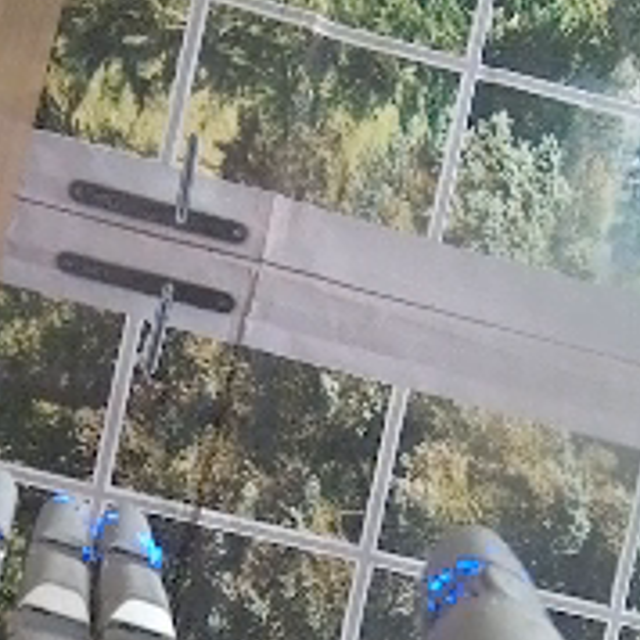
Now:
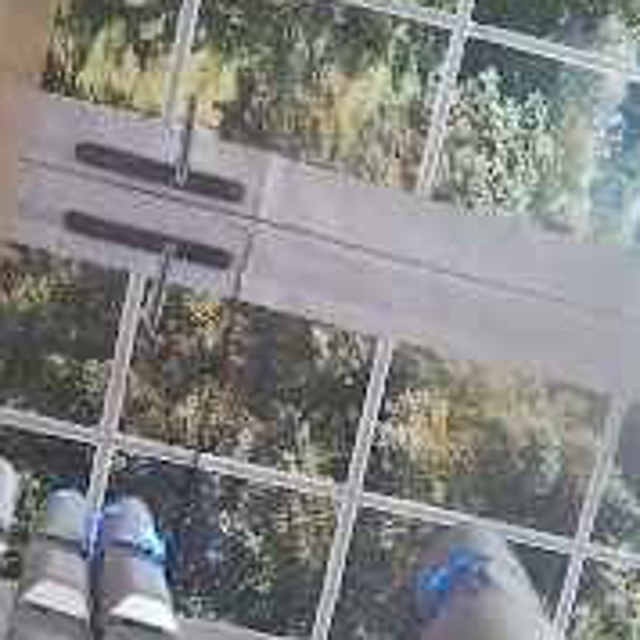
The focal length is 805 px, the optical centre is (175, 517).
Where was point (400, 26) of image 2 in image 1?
[408, 69]
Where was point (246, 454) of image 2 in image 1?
[251, 510]
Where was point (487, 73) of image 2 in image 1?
[498, 116]
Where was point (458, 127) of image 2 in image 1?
[471, 170]
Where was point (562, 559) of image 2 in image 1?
[597, 627]
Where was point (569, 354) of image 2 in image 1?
[595, 404]
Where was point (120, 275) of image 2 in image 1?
[115, 318]
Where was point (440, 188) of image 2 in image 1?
[453, 231]
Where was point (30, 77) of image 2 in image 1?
[21, 113]
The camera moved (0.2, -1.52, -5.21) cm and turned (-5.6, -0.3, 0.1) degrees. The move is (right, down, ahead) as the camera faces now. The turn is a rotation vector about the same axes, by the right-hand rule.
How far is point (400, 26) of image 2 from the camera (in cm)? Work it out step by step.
In image 1: (408, 69)
Lens distortion: small, but non-square pixels can throw off triangulation
Depth ≈ 58.3 cm
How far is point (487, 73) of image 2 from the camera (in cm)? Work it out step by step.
In image 1: (498, 116)
Lens distortion: small, but non-square pixels can throw off triangulation
Depth ≈ 59.1 cm
